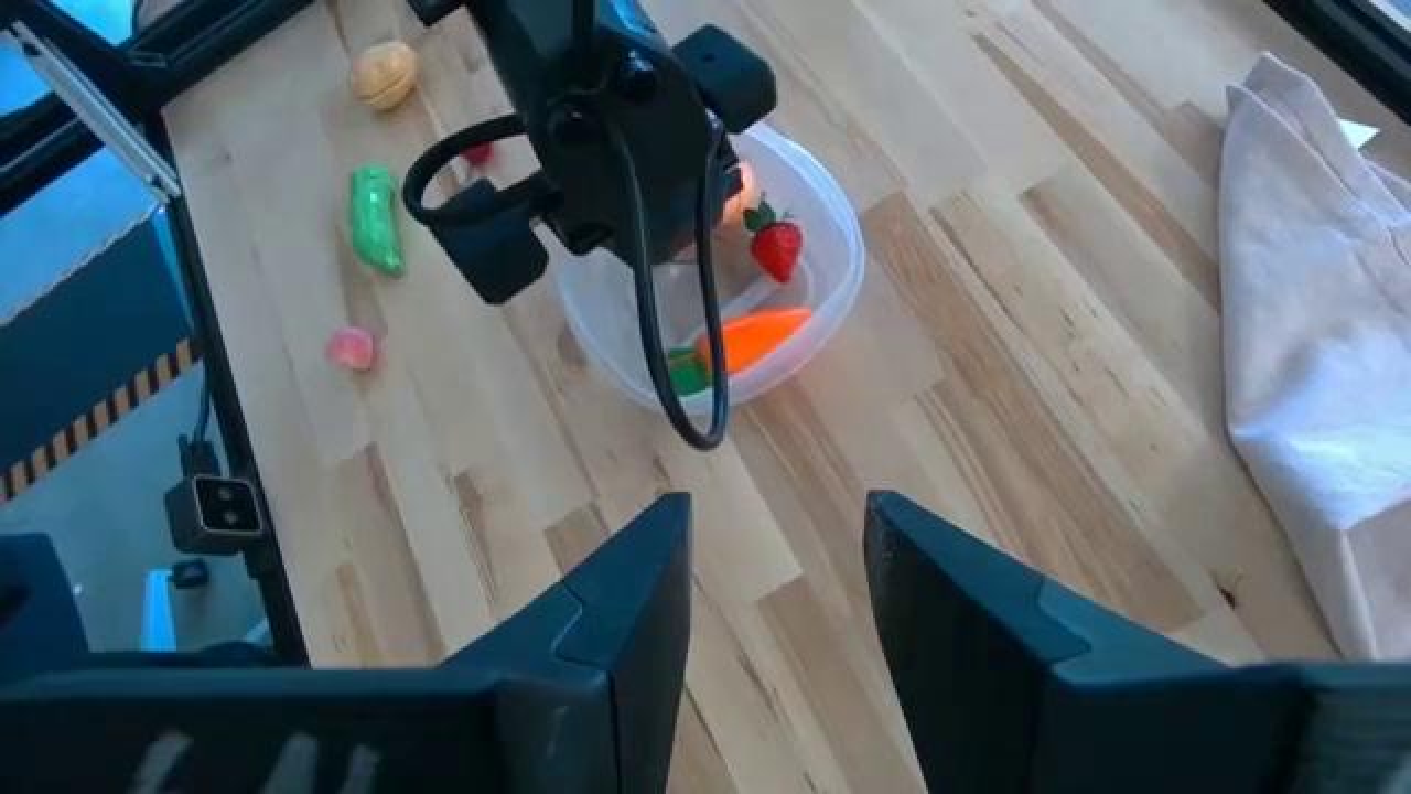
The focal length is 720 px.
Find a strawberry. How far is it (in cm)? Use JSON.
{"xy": [777, 243], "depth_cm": 42.2}
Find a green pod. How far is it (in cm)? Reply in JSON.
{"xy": [369, 184], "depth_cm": 53.2}
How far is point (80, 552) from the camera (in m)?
0.541
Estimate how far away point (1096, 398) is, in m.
0.394
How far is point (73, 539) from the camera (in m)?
0.547
